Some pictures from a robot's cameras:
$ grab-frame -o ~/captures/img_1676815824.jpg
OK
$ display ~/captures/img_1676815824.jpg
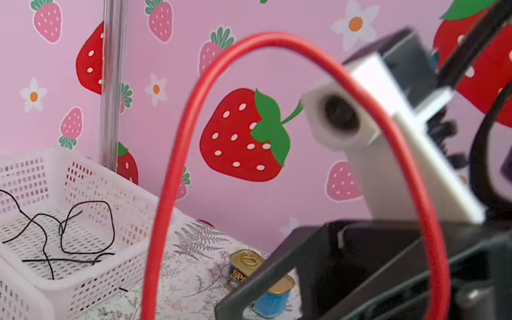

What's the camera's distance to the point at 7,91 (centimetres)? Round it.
66 centimetres.

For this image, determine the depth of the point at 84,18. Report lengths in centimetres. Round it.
79 centimetres.

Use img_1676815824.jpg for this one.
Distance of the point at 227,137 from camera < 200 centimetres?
Yep.

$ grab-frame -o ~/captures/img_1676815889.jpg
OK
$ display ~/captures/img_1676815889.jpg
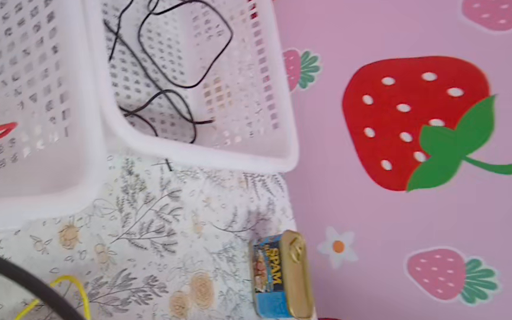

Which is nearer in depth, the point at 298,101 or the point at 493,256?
The point at 493,256.

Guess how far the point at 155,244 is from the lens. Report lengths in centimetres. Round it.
39 centimetres.

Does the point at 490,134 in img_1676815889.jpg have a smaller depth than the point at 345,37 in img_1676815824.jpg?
Yep.

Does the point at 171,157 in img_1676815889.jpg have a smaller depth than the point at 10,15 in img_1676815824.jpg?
Yep.

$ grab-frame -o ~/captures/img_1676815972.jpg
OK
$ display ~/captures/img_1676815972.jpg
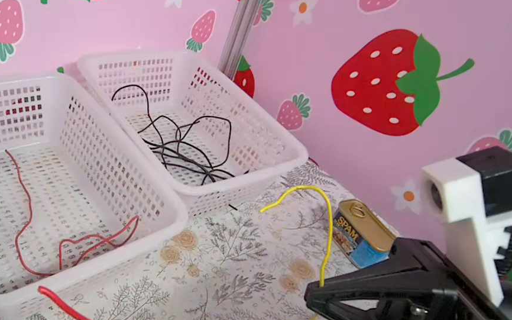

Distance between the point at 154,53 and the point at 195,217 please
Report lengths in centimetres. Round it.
32 centimetres.

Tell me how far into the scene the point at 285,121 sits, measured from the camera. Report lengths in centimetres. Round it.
98 centimetres.

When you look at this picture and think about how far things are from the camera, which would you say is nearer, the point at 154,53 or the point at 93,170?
The point at 93,170.

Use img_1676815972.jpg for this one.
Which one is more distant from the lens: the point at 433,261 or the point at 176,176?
The point at 176,176.

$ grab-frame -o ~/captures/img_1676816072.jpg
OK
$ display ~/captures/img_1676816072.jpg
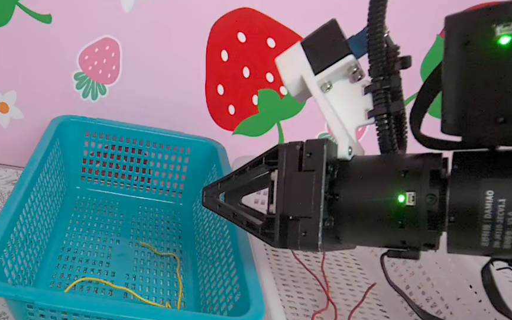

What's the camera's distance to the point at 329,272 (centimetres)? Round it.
61 centimetres.

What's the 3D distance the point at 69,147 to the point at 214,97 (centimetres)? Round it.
24 centimetres.

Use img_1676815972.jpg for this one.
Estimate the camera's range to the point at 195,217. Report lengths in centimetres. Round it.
62 centimetres.

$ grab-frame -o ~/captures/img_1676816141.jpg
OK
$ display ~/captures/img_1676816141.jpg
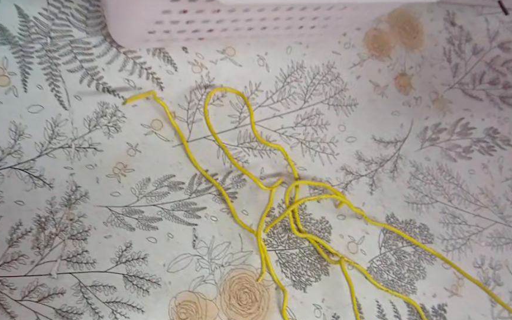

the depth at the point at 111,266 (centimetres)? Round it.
23 centimetres.

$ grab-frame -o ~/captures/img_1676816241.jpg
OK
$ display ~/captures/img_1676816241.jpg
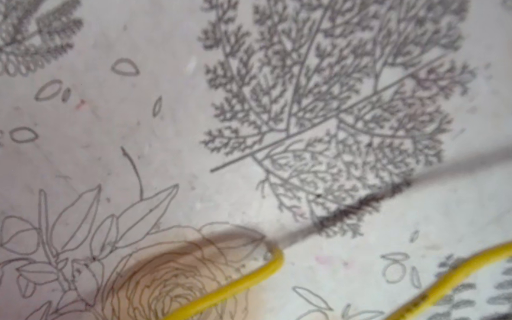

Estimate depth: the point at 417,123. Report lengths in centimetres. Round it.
11 centimetres.

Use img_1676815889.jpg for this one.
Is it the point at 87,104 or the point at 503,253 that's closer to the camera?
The point at 87,104.

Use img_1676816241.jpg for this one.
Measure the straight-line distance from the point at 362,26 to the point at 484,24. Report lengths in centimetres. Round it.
3 centimetres.

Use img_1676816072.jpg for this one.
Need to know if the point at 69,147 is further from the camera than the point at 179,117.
Nope.

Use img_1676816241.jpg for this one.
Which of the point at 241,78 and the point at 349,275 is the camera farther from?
The point at 349,275.

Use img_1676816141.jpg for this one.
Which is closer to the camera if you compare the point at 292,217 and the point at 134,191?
The point at 134,191.

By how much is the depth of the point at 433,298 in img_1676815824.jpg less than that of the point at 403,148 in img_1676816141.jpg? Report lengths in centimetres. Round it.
24 centimetres.

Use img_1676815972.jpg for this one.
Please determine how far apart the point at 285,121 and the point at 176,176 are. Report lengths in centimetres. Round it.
38 centimetres.

